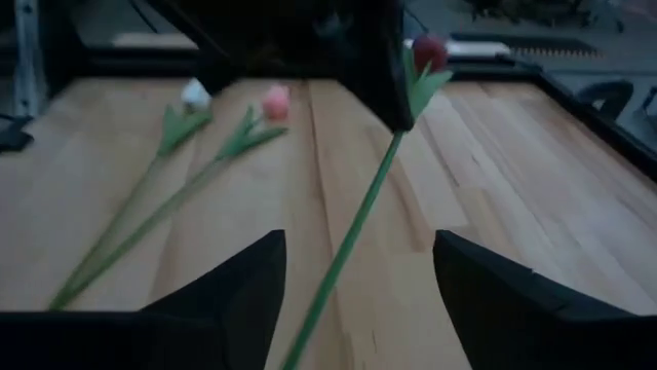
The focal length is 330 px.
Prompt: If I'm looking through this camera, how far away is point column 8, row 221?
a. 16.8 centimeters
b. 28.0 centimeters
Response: b

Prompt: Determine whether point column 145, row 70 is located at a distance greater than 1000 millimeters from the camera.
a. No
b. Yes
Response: a

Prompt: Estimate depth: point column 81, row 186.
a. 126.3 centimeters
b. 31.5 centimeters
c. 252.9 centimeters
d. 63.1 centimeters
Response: b

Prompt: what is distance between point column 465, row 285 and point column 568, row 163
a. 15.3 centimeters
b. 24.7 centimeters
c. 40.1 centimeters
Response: c

